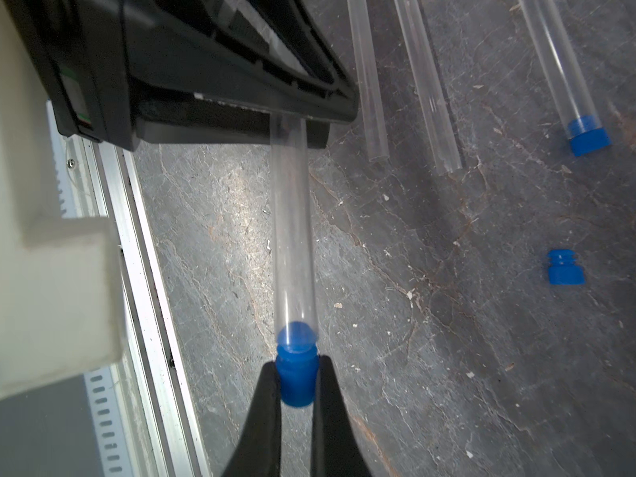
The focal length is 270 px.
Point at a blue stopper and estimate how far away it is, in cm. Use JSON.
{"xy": [566, 274], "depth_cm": 16.5}
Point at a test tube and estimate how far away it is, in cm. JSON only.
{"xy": [587, 136], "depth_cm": 16.4}
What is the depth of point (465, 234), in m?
0.192
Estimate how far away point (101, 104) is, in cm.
8.5
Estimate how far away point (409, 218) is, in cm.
20.2
